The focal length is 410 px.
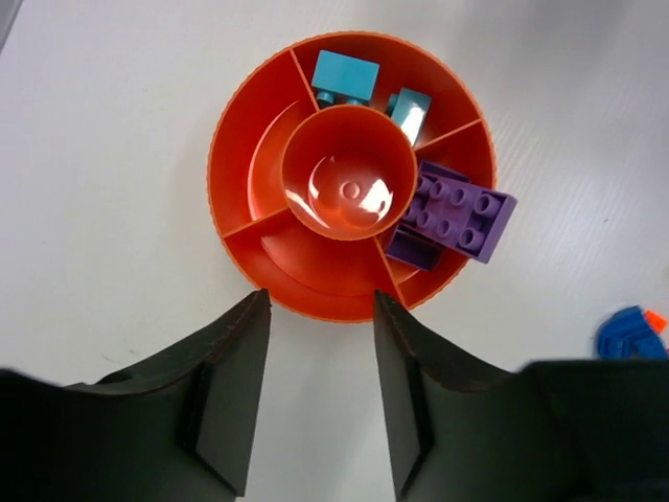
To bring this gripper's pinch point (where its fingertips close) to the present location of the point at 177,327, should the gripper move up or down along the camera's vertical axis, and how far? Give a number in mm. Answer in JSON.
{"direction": "down", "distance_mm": 40}

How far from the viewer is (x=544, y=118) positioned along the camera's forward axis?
11.54 inches

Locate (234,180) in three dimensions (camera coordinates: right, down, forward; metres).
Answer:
(-0.061, -0.042, 0.241)

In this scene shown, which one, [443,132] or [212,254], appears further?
[212,254]

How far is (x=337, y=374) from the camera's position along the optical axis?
0.310 meters

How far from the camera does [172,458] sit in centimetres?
6.5

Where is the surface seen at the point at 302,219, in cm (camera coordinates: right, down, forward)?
(-1.7, -1.5, 18.9)

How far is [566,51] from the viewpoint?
0.290 m

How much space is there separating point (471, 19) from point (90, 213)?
12.59 inches

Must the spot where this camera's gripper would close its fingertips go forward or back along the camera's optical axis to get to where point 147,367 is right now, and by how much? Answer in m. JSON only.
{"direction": "back", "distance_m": 0.068}

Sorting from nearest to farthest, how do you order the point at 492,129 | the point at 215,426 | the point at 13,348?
1. the point at 215,426
2. the point at 492,129
3. the point at 13,348

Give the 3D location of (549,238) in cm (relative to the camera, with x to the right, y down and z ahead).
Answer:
(15.4, -0.9, 29.7)

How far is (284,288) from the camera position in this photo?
239 millimetres

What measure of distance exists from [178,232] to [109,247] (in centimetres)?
5.6

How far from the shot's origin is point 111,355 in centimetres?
31.9

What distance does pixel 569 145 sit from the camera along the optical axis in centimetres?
29.3

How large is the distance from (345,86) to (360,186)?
7.6 cm

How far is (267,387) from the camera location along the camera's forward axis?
313 millimetres

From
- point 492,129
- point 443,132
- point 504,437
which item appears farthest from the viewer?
point 492,129

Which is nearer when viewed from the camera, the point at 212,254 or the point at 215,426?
the point at 215,426

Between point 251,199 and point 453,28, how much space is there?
0.626 feet

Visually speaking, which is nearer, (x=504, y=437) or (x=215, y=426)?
(x=504, y=437)

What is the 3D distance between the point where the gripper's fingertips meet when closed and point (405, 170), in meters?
0.091

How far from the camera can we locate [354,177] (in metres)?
0.272

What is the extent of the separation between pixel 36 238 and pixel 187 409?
0.326 m

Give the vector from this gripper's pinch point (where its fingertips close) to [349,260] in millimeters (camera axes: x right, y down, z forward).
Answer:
(14, -13, 107)

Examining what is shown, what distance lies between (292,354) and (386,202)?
0.443 ft
